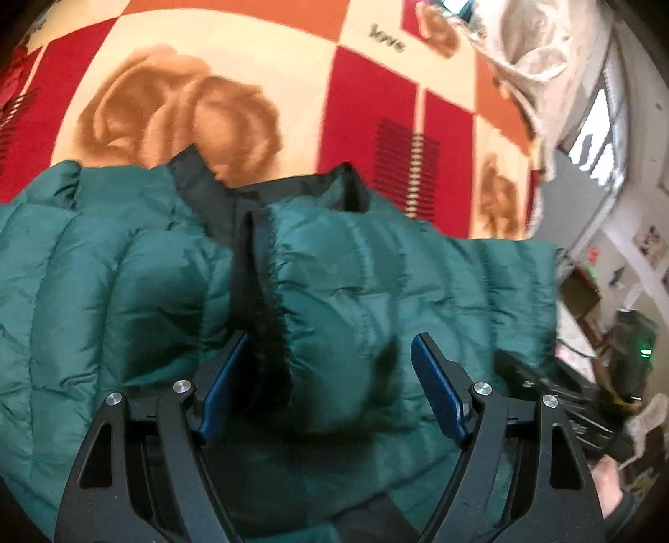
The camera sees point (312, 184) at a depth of 24.0cm.
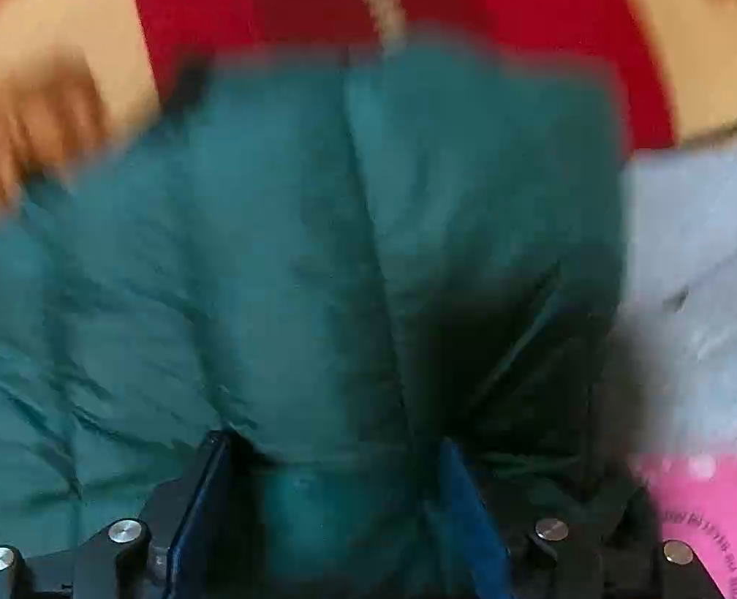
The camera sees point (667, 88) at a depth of 19.8cm.
